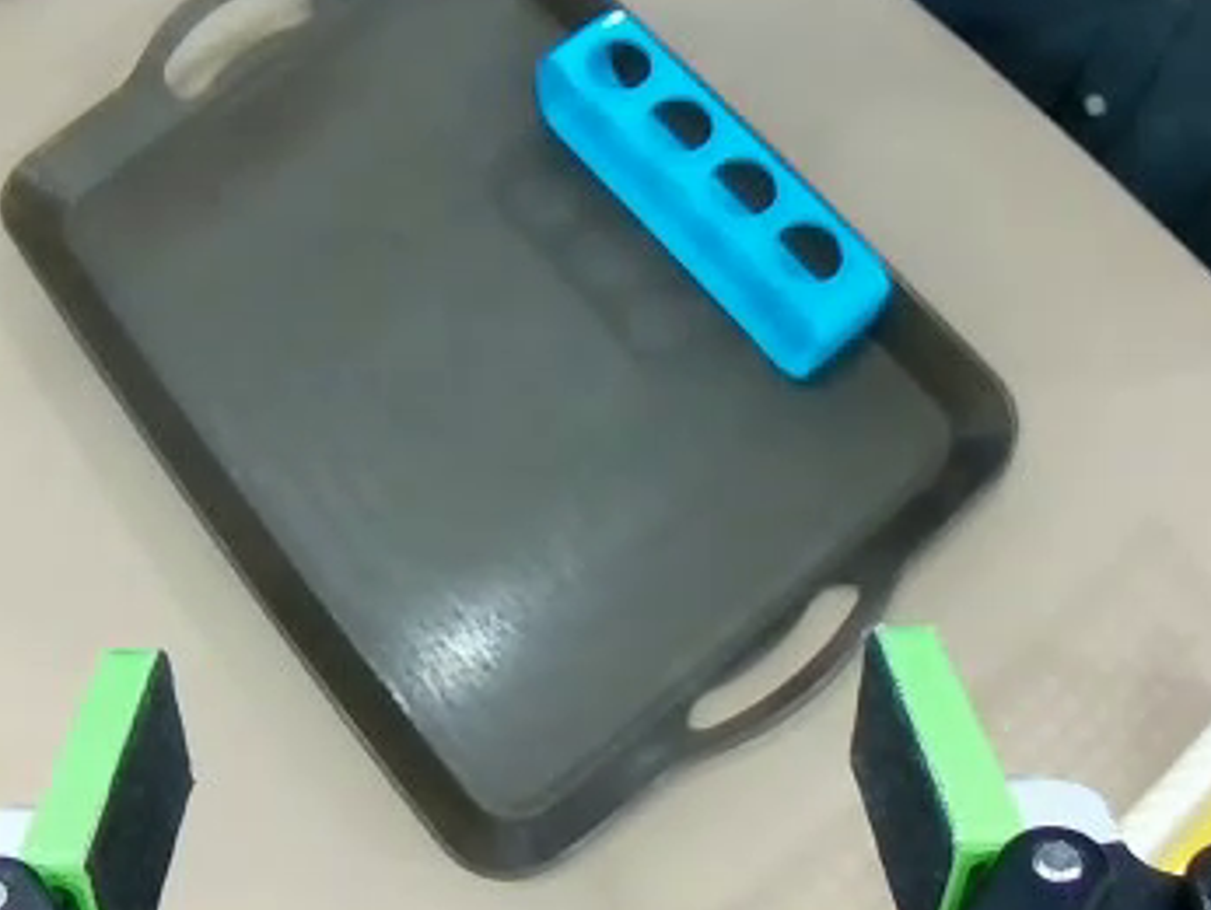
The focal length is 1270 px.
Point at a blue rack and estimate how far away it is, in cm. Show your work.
Pixel: (754, 232)
Edges: (568, 39), (853, 338)
Size in the image = sqrt((853 - 568)**2 + (338 - 39)**2) = 413 px
Actual size ~ 17.3 cm
Depth = focal length * actual size / size in the image = 1270 * 17.3 / 413 = 53.2 cm
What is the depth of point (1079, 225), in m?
0.546
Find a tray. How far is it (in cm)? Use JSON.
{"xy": [526, 502], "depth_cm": 51.3}
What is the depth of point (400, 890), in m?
0.462
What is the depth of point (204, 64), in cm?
60.9
